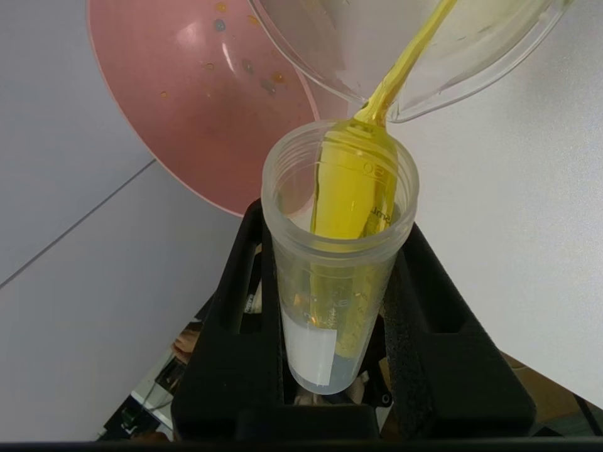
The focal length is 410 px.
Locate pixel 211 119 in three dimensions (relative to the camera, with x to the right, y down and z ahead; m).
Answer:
(-0.060, -0.072, 0.271)

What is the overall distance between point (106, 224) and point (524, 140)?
36.3 cm

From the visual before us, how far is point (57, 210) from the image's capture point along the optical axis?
33.4cm

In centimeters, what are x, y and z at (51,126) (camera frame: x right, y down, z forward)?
(-18.4, -7.3, 29.1)

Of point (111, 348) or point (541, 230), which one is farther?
point (111, 348)

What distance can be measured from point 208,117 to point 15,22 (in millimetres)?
124

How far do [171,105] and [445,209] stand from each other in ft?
0.62

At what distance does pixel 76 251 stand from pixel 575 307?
40.6 cm

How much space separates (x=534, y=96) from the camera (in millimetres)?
190

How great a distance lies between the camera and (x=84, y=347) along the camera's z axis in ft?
1.49

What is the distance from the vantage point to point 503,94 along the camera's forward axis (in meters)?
0.20

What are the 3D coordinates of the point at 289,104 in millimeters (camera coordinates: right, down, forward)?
(-8, -78, 258)

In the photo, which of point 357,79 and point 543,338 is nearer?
point 357,79

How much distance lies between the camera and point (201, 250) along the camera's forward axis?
0.61 meters

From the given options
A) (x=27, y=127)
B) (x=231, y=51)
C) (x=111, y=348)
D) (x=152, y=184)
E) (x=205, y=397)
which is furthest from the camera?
(x=111, y=348)

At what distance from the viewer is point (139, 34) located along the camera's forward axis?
225 millimetres

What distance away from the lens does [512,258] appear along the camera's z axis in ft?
0.87

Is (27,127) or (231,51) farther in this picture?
(27,127)

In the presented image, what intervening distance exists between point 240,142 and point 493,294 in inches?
8.31

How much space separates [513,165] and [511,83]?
0.05m

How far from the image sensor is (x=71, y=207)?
1.132 ft

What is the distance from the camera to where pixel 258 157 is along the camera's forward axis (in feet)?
0.88

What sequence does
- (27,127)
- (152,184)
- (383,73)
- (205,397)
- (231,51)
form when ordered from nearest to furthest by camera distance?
(205,397) → (383,73) → (231,51) → (27,127) → (152,184)
